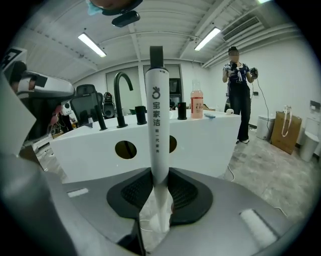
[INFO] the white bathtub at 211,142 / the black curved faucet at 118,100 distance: 0.528 meters
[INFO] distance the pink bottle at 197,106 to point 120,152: 0.425 meters
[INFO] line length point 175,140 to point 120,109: 0.293 meters
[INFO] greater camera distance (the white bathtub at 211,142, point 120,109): the white bathtub at 211,142
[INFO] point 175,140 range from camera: 0.349 meters
